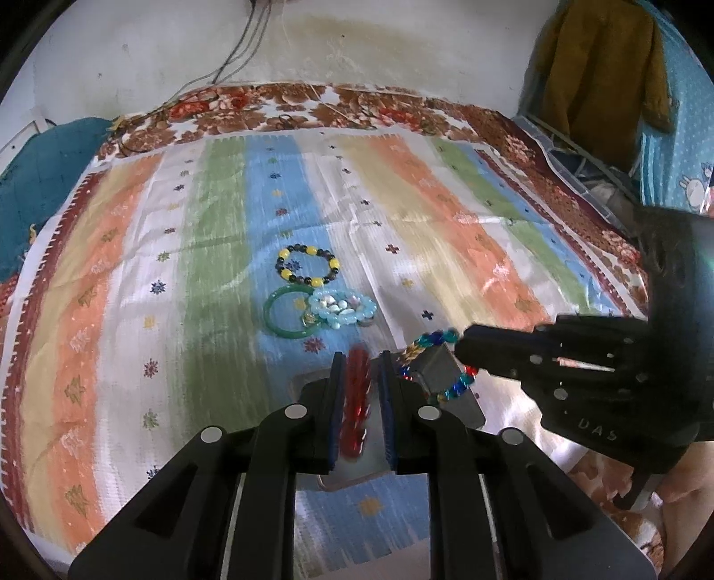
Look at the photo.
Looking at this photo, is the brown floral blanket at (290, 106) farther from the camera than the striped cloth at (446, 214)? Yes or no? Yes
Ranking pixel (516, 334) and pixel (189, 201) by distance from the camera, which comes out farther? Pixel (189, 201)
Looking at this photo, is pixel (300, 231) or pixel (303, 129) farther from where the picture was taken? Pixel (303, 129)
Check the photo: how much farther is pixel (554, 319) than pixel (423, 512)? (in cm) 19.4 cm
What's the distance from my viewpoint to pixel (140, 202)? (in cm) 36.7 cm
